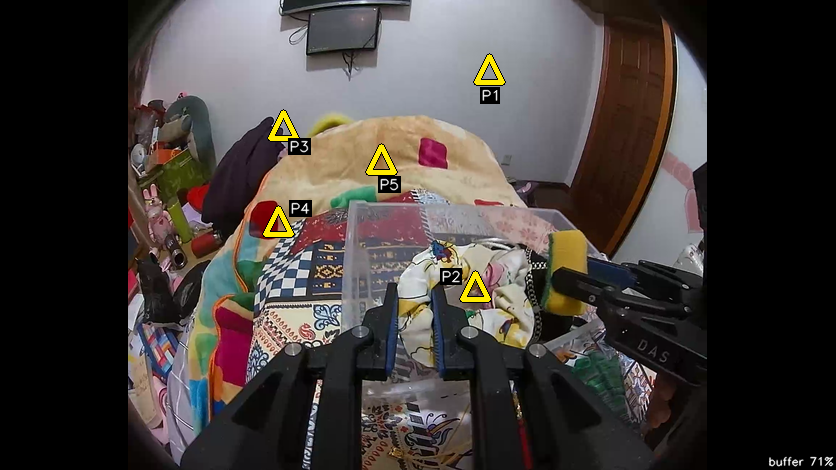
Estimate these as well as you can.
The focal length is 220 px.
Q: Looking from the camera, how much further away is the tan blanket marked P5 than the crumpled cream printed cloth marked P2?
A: 41.3 centimetres
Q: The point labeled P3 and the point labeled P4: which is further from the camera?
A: the point labeled P3
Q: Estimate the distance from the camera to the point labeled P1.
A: 112.3 centimetres
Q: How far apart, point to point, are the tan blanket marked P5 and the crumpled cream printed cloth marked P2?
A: 48.4 centimetres
